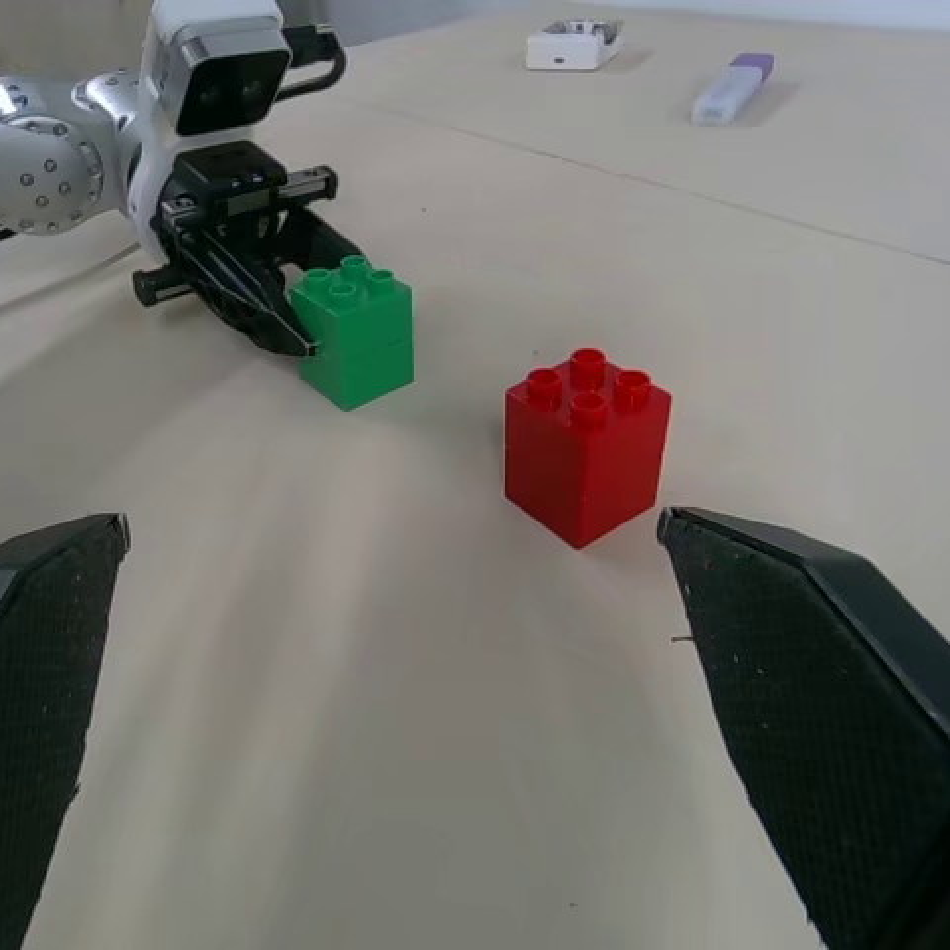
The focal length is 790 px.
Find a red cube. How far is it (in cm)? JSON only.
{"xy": [584, 442], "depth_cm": 19.5}
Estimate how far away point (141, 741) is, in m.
0.183
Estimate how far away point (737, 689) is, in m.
0.085
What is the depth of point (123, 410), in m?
0.299
